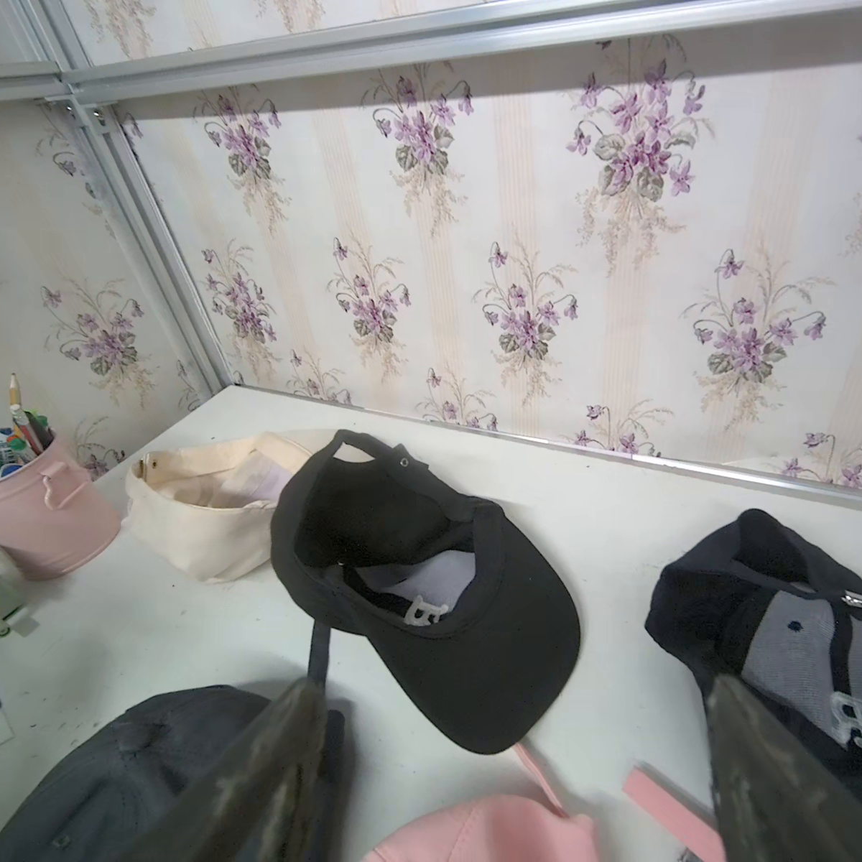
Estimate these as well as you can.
If a pointer landed on the black cap at pixel [378, 540] when it was meant for the strap at pixel [651, 797], which direction would correct it, right or left?
right
If objects in the photo were listed from top to bottom, which of the black cap at pixel [378, 540] or the strap at pixel [651, 797] would come later?
the strap
From the camera's view, does the black cap at pixel [378, 540] add to the count of things on the gripper's left side?
yes
From the camera's view, which side of the strap at pixel [651, 797], right or left, is farther from the gripper?
right
